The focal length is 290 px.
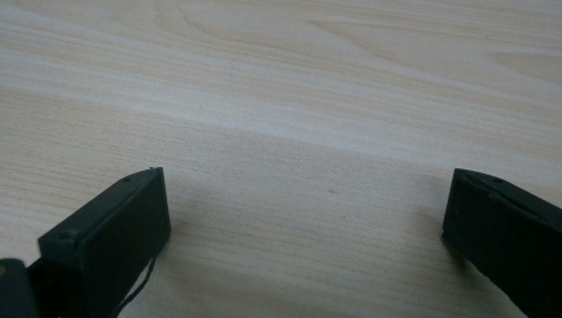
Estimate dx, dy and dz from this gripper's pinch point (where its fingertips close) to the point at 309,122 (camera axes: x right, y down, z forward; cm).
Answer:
(0.3, -2.4, 0.7)

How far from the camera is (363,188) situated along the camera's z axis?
0.106 metres

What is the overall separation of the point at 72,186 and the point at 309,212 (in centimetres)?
8.8

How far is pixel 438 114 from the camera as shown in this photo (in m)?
0.122

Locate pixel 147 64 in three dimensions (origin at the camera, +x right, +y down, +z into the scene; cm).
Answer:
(-6.1, -4.5, 13.3)

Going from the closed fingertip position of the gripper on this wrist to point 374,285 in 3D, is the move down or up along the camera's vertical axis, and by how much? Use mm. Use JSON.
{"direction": "down", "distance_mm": 32}

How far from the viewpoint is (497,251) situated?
0.071m

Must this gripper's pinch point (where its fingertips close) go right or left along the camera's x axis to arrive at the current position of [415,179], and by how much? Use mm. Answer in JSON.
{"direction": "right", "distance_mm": 42}

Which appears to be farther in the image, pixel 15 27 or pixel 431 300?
pixel 15 27

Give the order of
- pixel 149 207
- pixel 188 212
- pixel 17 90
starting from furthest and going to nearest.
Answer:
pixel 17 90 > pixel 188 212 > pixel 149 207

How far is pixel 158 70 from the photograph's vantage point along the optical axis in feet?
0.431

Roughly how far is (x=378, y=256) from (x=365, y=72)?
8.1 cm

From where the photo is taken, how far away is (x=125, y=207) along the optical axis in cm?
6.4

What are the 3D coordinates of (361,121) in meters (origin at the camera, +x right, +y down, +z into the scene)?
(0.034, -0.016, 0.120)

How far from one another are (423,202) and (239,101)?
83 millimetres

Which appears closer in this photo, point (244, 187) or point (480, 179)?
point (480, 179)

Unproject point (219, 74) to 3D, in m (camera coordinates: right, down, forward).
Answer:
(-0.027, -0.039, 0.131)

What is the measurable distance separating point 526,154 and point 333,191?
8.0 cm

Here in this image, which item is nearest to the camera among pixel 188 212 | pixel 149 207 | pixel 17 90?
pixel 149 207

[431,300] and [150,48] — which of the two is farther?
[150,48]

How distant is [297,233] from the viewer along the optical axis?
0.099 m

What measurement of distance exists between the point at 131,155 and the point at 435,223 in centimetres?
11.5

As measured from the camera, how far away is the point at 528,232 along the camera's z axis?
0.210 feet

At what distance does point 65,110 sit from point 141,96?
32mm

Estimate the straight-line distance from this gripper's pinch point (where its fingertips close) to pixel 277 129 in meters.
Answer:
0.024

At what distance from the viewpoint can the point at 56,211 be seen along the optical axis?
0.101 m

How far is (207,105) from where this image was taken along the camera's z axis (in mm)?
123
